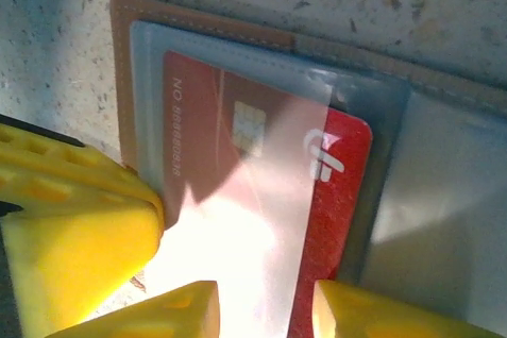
Q: In this wrist-cam shot, is the holder seen at (123, 68) on the left or the right side of the fingers?
(A) left
(B) right
A: (A) left
Q: How much farther forward along the approach axis is the holder seen at (123, 68) than the fingertips?
(A) 1.9 inches
(B) 0.5 inches
(C) 1.0 inches
A: (A) 1.9 inches
Q: I'm aiming for the red credit card seen at (340, 185): left or right from here?
(A) right
(B) left
A: (A) right
